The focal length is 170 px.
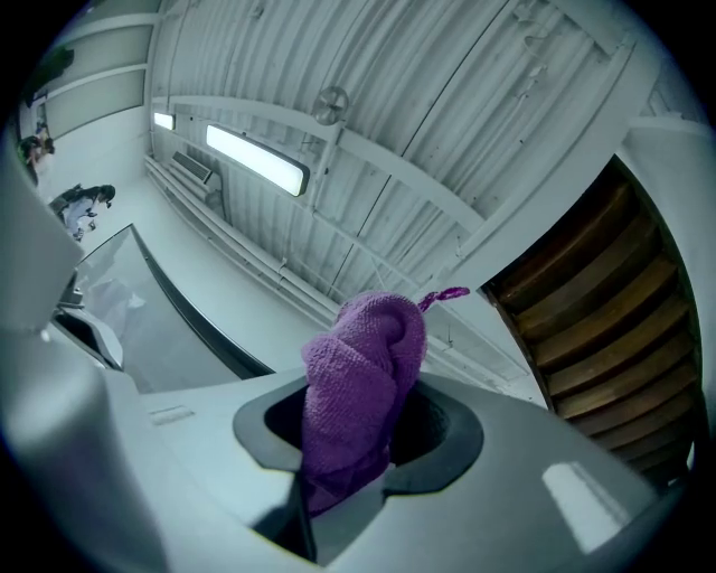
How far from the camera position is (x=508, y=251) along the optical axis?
74.0 cm

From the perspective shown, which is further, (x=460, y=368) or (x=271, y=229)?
(x=271, y=229)

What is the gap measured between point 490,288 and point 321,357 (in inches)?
52.03

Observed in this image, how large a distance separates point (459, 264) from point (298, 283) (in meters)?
1.296

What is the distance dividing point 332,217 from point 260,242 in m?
1.238

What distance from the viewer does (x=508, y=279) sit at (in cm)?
93.8

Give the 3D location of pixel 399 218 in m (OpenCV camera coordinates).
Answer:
(0.291, -0.467, 1.163)

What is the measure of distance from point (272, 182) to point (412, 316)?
1.463 metres

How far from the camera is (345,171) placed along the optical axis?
3.582ft

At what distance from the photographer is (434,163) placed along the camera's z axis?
85.6 centimetres

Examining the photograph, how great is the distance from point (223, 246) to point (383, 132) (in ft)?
7.155

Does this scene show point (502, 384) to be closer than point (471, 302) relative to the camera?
No

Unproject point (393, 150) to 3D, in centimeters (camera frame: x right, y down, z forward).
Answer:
(21.0, -83.4, 89.3)

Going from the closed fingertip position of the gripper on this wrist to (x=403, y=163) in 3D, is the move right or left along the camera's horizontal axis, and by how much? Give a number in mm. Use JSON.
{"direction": "right", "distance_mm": 237}

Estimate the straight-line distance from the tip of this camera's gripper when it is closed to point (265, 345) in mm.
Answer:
1765

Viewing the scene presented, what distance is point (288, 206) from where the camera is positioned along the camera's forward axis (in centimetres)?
147.9

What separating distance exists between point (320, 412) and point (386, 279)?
4.915 ft

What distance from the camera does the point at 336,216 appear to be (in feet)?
4.434

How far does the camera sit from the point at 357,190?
1.154 metres

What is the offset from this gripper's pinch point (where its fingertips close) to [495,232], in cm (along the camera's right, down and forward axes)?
(70.9, -31.9, 61.6)

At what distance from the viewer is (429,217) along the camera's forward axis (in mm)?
1071

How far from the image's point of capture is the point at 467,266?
0.900 metres

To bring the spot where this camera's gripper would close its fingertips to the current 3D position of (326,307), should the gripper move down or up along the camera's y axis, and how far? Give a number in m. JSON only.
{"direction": "down", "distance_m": 0.164}

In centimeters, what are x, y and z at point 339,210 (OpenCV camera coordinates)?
(-16.3, -58.9, 130.9)

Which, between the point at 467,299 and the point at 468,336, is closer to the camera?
the point at 467,299
